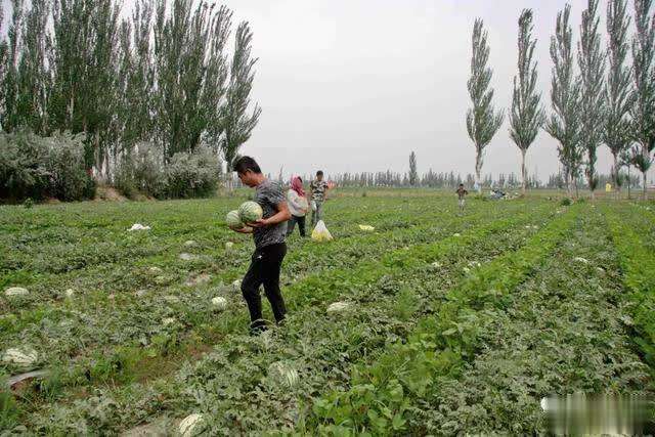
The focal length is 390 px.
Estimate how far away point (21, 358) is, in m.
3.434
